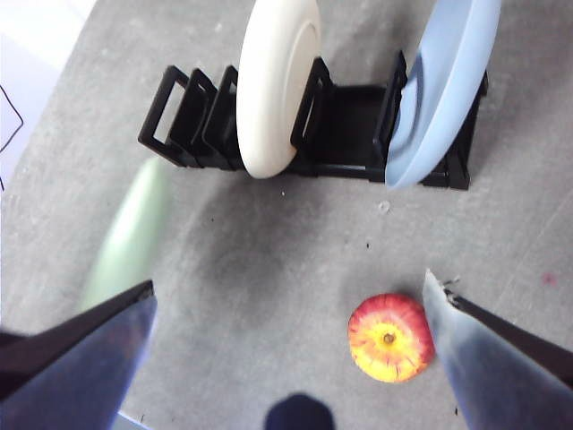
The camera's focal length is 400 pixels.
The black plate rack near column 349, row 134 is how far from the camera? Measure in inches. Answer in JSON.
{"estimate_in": 18.0}
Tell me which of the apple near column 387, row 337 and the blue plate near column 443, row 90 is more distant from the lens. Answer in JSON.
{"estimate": "apple"}
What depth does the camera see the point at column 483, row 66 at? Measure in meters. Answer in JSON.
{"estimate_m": 0.254}
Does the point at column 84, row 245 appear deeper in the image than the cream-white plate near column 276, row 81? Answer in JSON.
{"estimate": true}
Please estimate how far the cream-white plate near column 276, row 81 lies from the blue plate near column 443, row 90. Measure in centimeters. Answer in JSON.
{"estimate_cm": 14.4}
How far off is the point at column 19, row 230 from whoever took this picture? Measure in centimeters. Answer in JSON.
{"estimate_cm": 73.1}
